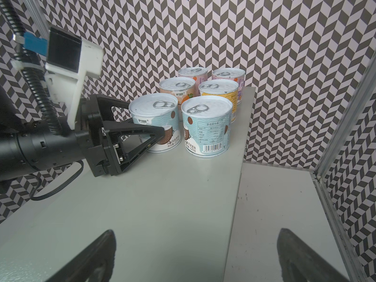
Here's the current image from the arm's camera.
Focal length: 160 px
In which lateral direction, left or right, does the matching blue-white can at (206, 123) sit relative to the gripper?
Confirmed: right.

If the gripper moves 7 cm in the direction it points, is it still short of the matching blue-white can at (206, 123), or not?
yes

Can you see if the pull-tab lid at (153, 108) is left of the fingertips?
yes

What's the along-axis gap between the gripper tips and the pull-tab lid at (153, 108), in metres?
Close to 0.181 m.

